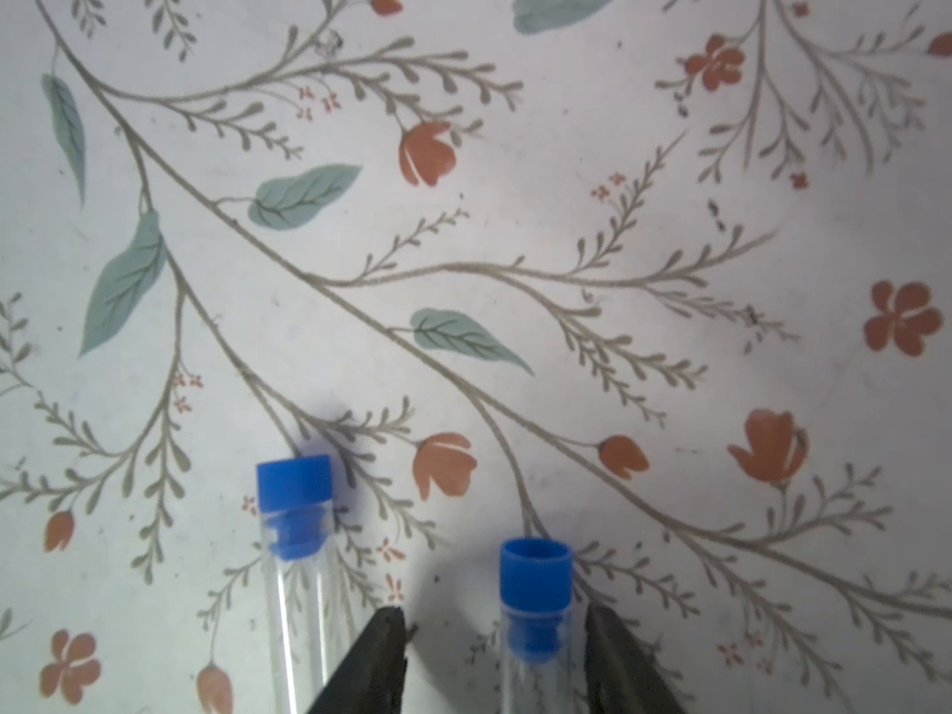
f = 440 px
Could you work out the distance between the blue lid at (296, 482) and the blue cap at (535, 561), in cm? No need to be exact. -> about 5 cm
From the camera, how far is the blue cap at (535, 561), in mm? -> about 89 mm
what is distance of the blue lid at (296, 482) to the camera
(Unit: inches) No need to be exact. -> about 4 in
